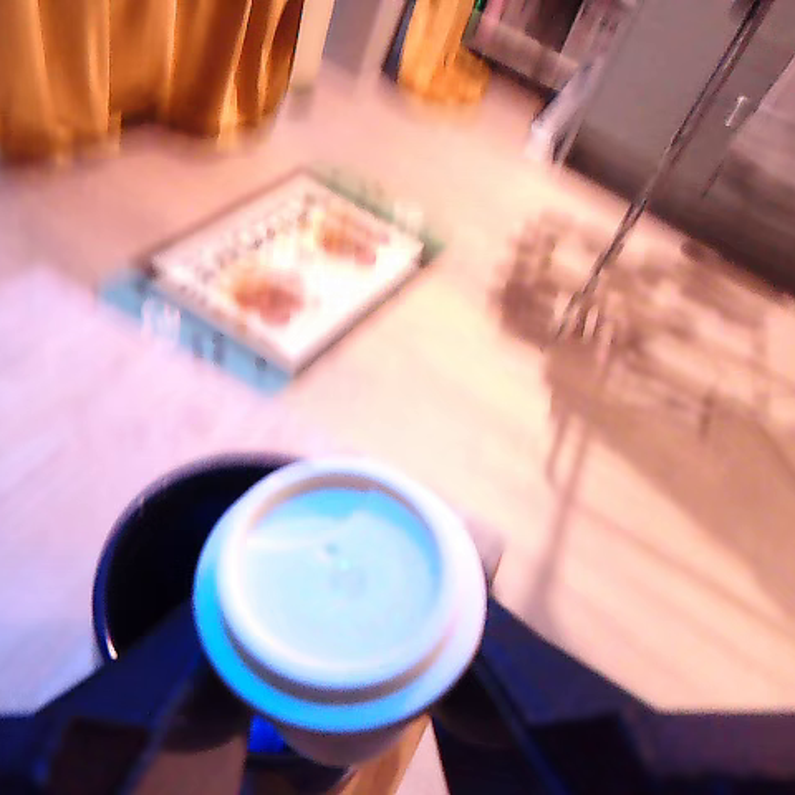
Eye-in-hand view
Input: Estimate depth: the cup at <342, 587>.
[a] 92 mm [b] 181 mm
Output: a
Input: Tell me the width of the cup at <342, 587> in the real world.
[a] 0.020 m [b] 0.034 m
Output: b
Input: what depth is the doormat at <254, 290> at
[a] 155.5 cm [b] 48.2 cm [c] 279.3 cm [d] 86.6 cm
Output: a
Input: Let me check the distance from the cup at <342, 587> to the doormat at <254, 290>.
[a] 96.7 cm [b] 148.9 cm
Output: b
